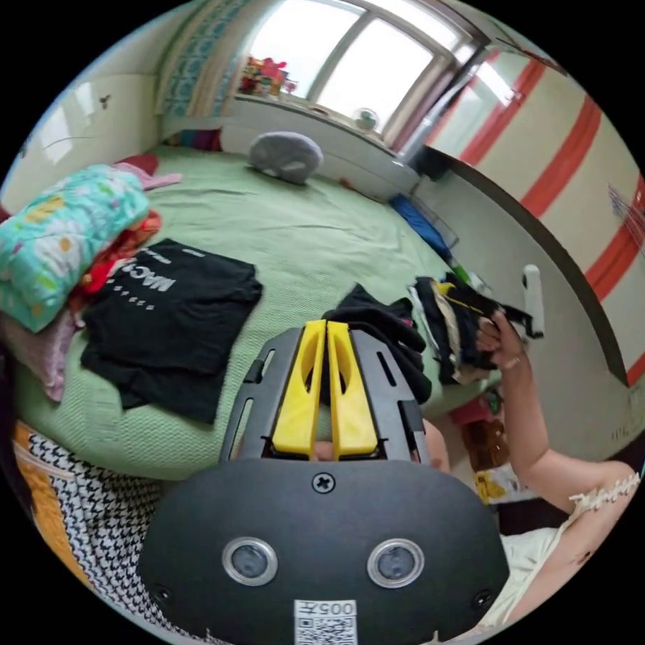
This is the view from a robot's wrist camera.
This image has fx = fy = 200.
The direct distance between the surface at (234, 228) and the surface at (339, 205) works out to 75.8 cm.
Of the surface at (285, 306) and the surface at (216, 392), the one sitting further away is the surface at (285, 306).
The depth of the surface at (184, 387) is 29.0 cm.
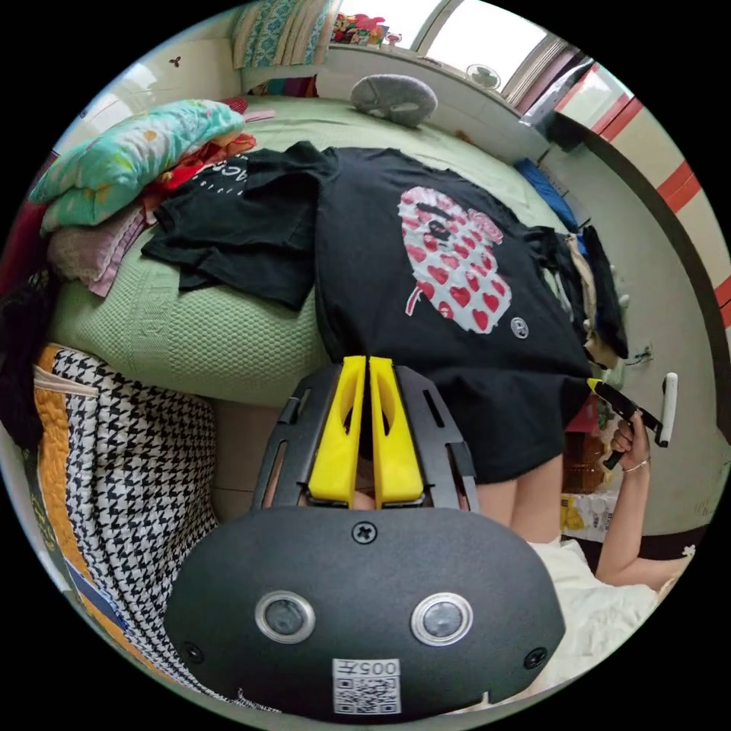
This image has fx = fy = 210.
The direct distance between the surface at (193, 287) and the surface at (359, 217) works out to 27.0 cm.
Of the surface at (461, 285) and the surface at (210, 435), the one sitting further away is the surface at (210, 435).
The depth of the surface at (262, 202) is 25.7 cm.
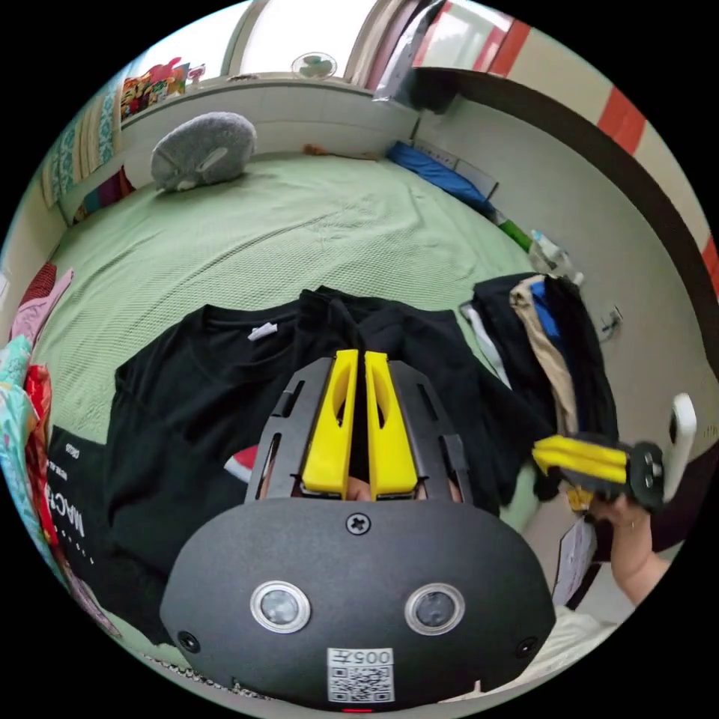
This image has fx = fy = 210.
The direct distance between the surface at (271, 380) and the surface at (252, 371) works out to 2.7 cm.
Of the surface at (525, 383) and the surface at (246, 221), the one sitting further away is the surface at (246, 221).
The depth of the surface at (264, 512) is 4.7 cm.
